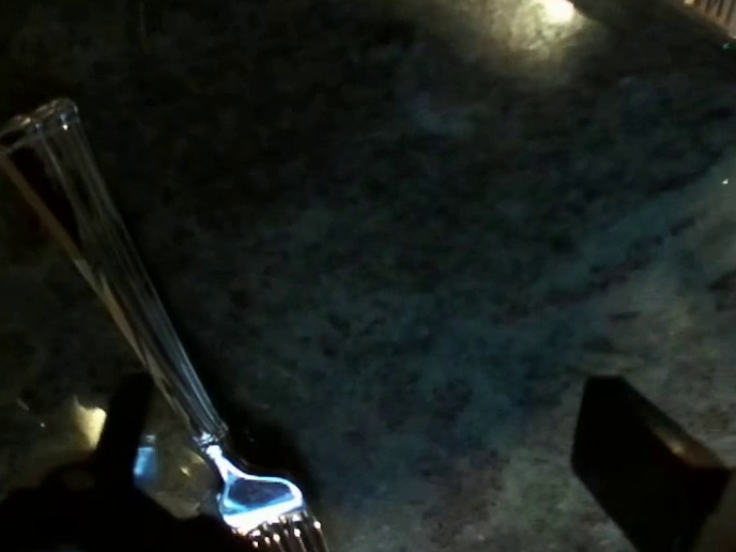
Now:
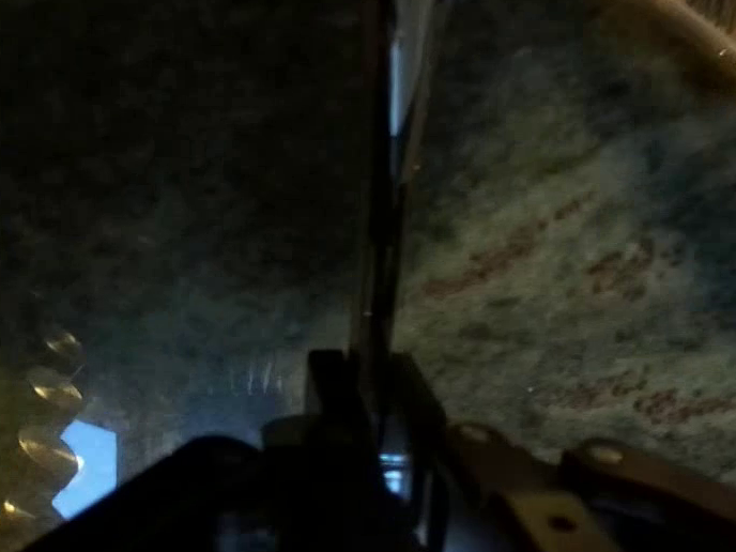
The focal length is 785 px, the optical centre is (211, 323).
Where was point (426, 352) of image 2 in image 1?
[550, 364]
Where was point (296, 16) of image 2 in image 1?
[429, 51]
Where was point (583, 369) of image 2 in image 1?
[714, 391]
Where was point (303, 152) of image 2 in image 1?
[433, 166]
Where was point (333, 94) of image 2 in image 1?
[459, 116]
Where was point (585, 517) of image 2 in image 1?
on the gripper
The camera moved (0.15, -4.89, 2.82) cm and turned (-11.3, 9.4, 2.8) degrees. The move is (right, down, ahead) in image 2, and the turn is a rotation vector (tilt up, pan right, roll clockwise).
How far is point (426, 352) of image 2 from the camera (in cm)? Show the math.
Match in image 1: (550, 364)
Lens distortion: small
Without the rotation = (550, 364) rotated by (11.3, -9.4, -2.8) degrees = (406, 197)
Disparity in y = 197 - 352 = -155 px
Pixels from centre = 197 - 323 = -126 px
Depth = (focal length × move down - pixels from centre × move ahead) / disparity = (785 × (-4.89) - (-126) × 2.82) / (-155) = (-3838.65 - (-355.32)) / (-155) = -3483.33 / (-155) = 22.5 cm
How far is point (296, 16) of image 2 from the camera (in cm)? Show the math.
Match in image 1: (429, 51)
Lens distortion: small
Without the rotation = (429, 51) rotated by (11.3, -9.4, -2.8) degrees = (291, -134)
Disparity in y = -134 - 16 = -150 px
Pixels from centre = -134 - 323 = -457 px
Depth = (focal length × move down - pixels from centre × move ahead) / disparity = (785 × (-4.89) - (-457) × 2.82) / (-150) = (-3838.65 - (-1288.74)) / (-150) = -2549.91 / (-150) = 17.0 cm
